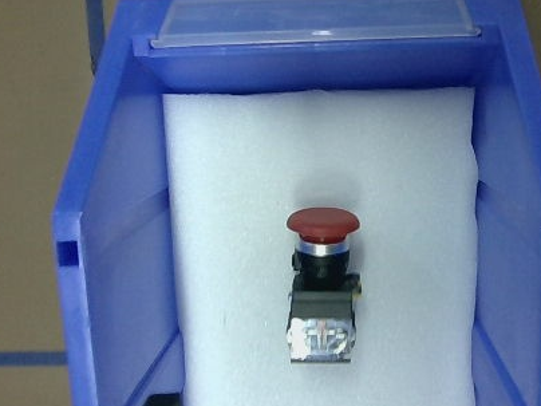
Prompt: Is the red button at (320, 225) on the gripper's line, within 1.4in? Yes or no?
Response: Yes.

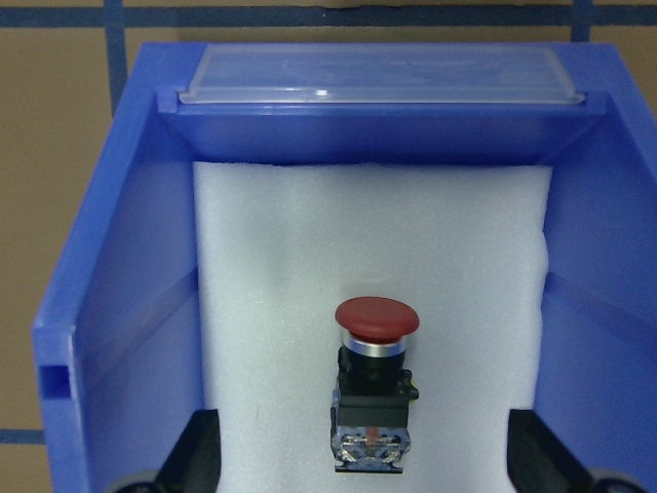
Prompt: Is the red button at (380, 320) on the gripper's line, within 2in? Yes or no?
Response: Yes.

